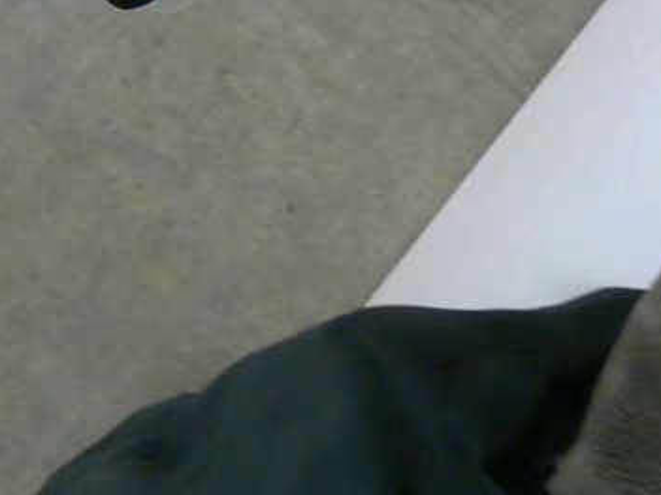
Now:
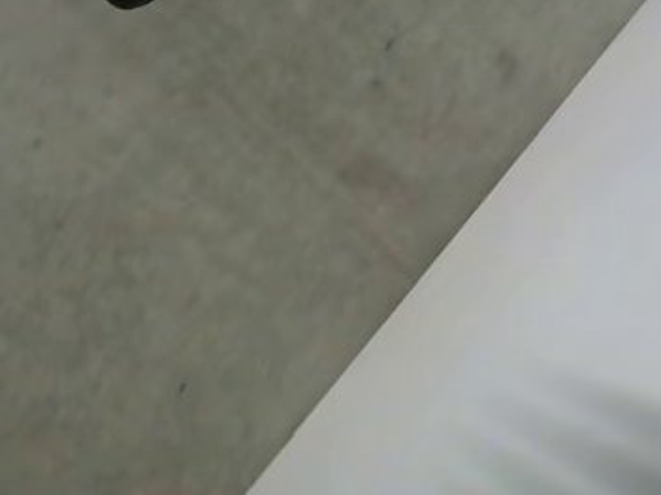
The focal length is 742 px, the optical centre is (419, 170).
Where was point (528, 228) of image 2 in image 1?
[654, 27]
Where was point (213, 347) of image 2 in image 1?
[320, 167]
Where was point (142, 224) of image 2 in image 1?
[242, 41]
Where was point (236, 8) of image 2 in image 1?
out of view
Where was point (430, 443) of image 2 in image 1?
[567, 235]
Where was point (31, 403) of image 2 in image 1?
[146, 221]
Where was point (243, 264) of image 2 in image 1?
[346, 83]
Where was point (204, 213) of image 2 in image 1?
[304, 29]
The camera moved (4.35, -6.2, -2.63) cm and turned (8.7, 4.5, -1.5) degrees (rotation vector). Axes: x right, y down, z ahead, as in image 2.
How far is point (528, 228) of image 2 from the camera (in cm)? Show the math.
In image 1: (654, 27)
Lens distortion: small
Corrected for the turn = (654, 27) rotated by (-8.7, -4.5, 1.5) degrees = (590, 148)
Parallax in y = 148 - 228 = -80 px
Pixels from centre = 148 - 170 = -22 px
Depth = (focal length * move down - pixels from centre * move ahead) / parallax = (742 * (-6.2) - (-22) * (-2.63)) / (-80) = (-4600.4 - 57.86) / (-80) = -4658.26 / (-80) = 58.2 cm
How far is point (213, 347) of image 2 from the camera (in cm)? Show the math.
In image 1: (320, 167)
Lens distortion: small
Corrected for the turn = (320, 167) rotated by (-8.7, -4.5, 1.5) degrees = (257, 278)
Parallax in y = 278 - 347 = -69 px
Pixels from centre = 278 - 170 = 108 px
Depth = (focal length * move down - pixels from centre * move ahead) / parallax = (742 * (-6.2) - 108 * (-2.63)) / (-69) = (-4600.4 - (-284.04)) / (-69) = -4316.36 / (-69) = 62.6 cm
